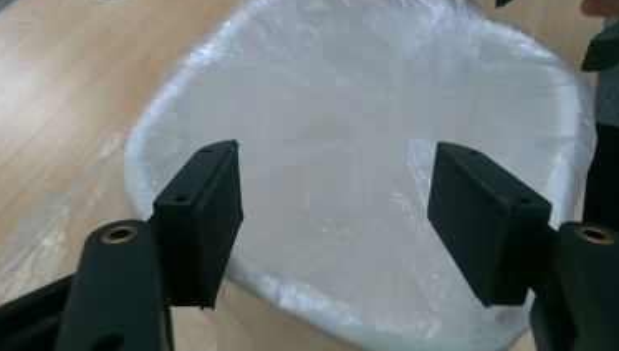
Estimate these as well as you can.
How far away from the viewer does the spot at column 431, row 62 sit, in centimeters? Round it. Spell it out.
Fifteen centimetres
What is the depth value of the spot at column 487, row 227, in centimeters? Round it. Spell it out.
Eight centimetres
Work out how far the spot at column 192, row 345 is from the camera's viewpoint. Give it in centimeters. Round it. Spell it out.
Twenty-two centimetres
Which one is farther, camera-wise: the spot at column 510, row 88 or the spot at column 63, row 67?
The spot at column 63, row 67
Which of the spot at column 32, row 144 and the spot at column 472, row 22 is the camera farther from?
The spot at column 32, row 144
How far does the spot at column 63, row 67 sit from the spot at column 192, row 345, in centimeters? Round it. Spell it out.
Thirty centimetres
